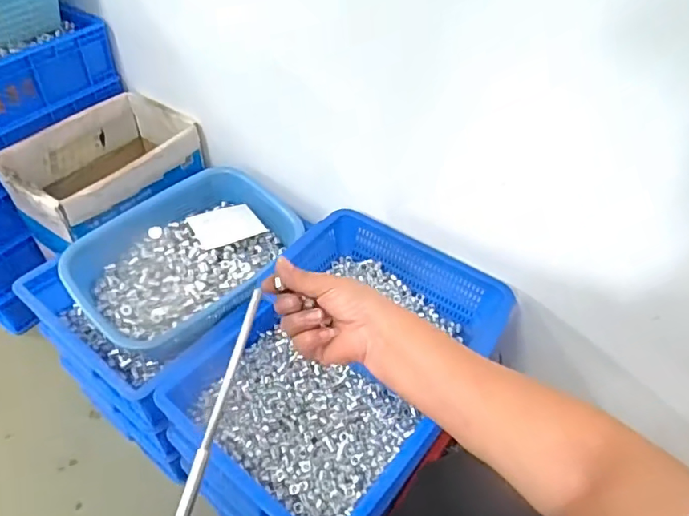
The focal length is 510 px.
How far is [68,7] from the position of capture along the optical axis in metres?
0.93

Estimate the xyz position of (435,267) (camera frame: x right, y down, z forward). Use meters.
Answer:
(0.140, 0.014, 0.786)

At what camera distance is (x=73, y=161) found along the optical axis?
98.4cm

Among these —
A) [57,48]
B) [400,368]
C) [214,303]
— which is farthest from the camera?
[57,48]

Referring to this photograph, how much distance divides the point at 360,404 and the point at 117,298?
41.2 centimetres

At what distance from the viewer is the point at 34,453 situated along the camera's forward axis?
90.7 centimetres

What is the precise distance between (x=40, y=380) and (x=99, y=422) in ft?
0.54

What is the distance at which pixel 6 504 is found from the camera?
0.85 metres

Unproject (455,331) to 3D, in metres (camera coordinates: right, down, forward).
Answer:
(0.172, 0.114, 0.789)

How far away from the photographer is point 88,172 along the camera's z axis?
101.5cm

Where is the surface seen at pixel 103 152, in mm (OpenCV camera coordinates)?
(-486, -213, 1032)

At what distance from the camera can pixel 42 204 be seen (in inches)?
31.79

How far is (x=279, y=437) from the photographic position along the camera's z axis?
27.53 inches

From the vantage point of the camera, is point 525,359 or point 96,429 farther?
point 96,429

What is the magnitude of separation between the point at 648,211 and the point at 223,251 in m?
0.63

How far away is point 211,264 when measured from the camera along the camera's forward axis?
32.65 inches

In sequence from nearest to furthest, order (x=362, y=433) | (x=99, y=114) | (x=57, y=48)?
(x=362, y=433)
(x=57, y=48)
(x=99, y=114)

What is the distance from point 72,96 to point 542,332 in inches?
36.48

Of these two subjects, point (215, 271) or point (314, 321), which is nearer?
point (314, 321)

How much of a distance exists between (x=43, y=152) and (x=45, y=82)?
0.12 meters

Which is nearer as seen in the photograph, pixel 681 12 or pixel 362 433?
pixel 681 12

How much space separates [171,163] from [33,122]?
0.24 meters

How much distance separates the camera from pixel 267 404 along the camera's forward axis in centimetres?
72.5
